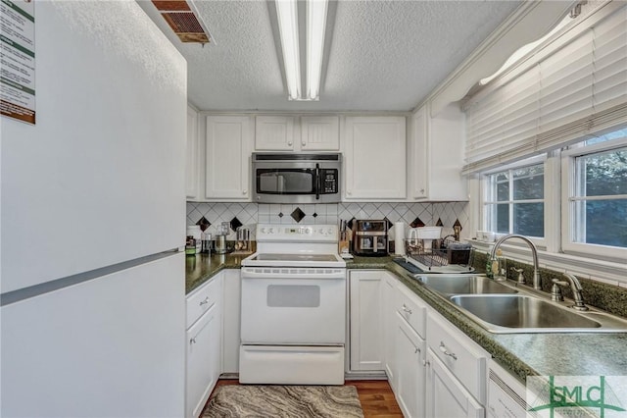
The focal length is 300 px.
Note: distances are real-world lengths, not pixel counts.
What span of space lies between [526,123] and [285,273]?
1.76 m

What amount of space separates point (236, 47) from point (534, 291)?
198 cm

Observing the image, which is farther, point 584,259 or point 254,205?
point 254,205

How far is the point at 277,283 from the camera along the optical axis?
222 cm

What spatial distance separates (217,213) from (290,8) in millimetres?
2125

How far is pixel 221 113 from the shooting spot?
2703 mm

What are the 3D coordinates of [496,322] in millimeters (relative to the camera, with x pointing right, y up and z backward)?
(862, -534, -1429)

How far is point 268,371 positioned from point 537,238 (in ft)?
6.34

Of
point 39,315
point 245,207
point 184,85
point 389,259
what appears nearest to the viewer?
point 39,315

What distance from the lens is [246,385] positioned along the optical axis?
2.21 metres

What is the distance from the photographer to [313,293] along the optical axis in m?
2.24

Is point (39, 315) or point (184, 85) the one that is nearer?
point (39, 315)

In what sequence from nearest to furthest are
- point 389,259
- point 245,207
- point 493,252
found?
point 493,252
point 389,259
point 245,207

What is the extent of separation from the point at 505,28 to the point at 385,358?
216 cm

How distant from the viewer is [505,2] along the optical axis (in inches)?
51.8

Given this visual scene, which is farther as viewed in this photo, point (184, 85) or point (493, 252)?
point (493, 252)

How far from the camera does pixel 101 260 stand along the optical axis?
574 mm

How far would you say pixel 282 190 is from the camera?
2.67 m

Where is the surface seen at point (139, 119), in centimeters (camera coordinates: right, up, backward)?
(-41, 21, -71)

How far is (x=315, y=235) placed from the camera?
2.84 m

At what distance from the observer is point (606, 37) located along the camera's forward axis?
120 centimetres

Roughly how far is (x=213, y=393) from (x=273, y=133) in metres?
2.07

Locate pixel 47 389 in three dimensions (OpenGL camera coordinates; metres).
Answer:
(-0.41, -0.28, -0.47)
